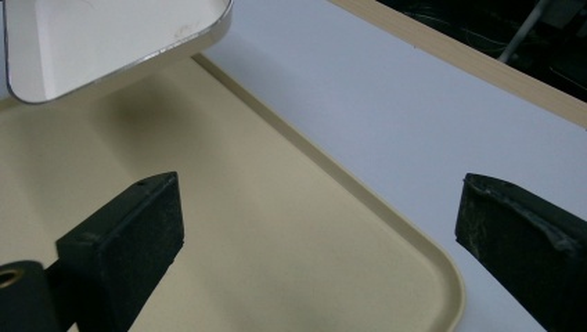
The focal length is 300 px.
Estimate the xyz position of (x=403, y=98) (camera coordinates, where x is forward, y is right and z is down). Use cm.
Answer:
(31.3, 11.6, -7.1)

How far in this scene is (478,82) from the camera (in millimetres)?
334

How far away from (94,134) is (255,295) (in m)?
0.197

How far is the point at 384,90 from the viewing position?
12.60 inches

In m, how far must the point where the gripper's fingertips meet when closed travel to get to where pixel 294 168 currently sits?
0.140

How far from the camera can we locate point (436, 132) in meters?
0.288

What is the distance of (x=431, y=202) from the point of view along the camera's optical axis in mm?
241

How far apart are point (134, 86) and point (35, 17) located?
90 millimetres

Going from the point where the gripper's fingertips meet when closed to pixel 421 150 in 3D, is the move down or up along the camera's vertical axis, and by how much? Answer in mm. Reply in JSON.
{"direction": "up", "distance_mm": 23}

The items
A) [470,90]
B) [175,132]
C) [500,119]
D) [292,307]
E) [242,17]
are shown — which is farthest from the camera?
[242,17]

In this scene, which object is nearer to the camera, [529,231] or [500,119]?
[529,231]

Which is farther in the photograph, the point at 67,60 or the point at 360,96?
the point at 360,96

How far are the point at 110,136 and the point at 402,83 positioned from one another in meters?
0.294

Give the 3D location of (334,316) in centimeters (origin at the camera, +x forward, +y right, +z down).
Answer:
(18.8, 2.6, 9.4)

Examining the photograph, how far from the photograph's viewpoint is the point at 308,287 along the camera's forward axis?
0.197 metres

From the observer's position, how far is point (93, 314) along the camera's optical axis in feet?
0.198

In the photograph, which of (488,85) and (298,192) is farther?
(488,85)

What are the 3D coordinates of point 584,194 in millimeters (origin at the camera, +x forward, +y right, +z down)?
(254, 249, 24)

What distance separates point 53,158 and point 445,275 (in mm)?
312

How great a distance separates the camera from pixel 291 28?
0.382m

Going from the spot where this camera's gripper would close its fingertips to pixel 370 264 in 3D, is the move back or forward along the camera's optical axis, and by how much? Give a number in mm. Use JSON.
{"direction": "forward", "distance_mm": 95}

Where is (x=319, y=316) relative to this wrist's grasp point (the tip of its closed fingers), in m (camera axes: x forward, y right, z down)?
(0.075, 0.008, 0.085)

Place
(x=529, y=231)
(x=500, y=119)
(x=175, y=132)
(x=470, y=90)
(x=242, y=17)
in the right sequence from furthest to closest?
(x=242, y=17) > (x=470, y=90) > (x=500, y=119) > (x=175, y=132) > (x=529, y=231)

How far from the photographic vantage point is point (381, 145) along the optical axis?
274mm

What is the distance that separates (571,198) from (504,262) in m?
0.251

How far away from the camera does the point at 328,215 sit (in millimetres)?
228

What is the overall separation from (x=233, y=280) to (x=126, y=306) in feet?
0.455
